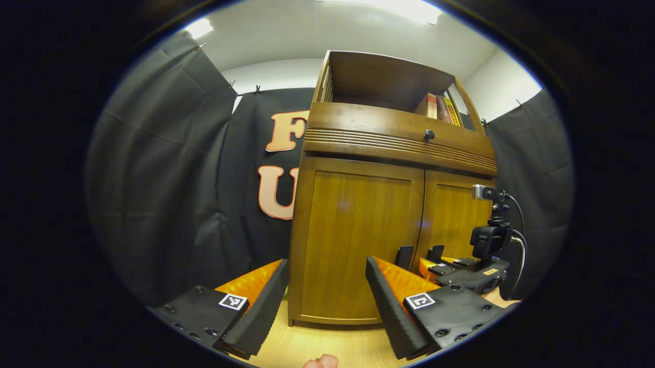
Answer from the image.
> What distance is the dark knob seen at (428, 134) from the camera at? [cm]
30.4
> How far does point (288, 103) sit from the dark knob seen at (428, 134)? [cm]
94.6
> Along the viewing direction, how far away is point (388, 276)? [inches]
4.1
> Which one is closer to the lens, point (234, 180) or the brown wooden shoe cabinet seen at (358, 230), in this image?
brown wooden shoe cabinet seen at (358, 230)
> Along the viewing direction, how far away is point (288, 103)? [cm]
94.8
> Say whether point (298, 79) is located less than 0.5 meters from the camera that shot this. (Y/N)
N
